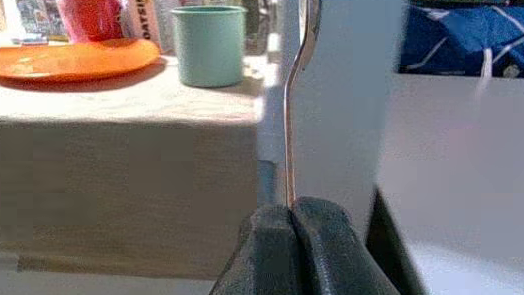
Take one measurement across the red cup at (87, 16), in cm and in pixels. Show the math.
Actual size ≈ 8.8 cm
Endpoints: (62, 18), (119, 15)
Apparent size = sqrt((119 - 62)^2 + (18 - 15)^2) = 57 px
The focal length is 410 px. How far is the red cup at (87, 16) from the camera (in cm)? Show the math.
Depth = focal length * actual size / apparent size = 410 * 8.8 / 57 = 63.3 cm
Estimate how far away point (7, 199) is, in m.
0.376
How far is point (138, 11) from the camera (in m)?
0.590
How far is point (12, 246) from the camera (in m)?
0.408
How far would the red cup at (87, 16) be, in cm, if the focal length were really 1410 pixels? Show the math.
Depth = focal length * actual size / apparent size = 1410 * 8.8 / 57 = 217.7 cm
